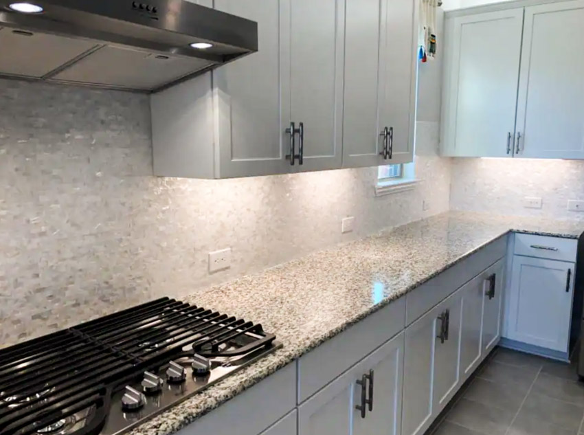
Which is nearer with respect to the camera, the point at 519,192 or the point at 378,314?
the point at 378,314

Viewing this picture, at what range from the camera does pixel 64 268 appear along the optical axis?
1.51m

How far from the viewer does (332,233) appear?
8.98 ft

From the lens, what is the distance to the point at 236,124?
1.58m

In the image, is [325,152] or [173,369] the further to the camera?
[325,152]

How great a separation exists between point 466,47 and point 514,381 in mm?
2489

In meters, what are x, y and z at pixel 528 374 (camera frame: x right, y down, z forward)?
(1.61, 1.07, 3.19)

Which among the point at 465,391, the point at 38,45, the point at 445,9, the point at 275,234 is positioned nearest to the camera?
the point at 38,45

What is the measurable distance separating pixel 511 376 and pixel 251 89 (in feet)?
8.84

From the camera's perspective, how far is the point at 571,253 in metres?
3.17

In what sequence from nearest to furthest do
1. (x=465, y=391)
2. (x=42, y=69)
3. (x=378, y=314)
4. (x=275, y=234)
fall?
(x=42, y=69)
(x=378, y=314)
(x=275, y=234)
(x=465, y=391)

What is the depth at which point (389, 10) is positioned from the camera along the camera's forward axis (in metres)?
2.34

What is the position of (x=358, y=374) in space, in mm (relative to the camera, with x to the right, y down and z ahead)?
(251, 587, 1752)

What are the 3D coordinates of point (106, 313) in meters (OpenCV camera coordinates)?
(-0.65, 0.34, 1.65)

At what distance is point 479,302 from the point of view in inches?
116

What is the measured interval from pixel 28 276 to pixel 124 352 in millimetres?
406

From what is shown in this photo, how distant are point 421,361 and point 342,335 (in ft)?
2.66

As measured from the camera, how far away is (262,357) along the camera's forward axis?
1.34m

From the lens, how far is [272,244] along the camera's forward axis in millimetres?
2311

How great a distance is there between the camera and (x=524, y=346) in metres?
3.51

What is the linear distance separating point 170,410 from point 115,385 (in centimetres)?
17

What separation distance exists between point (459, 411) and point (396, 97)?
72.6 inches

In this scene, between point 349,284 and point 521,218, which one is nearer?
point 349,284
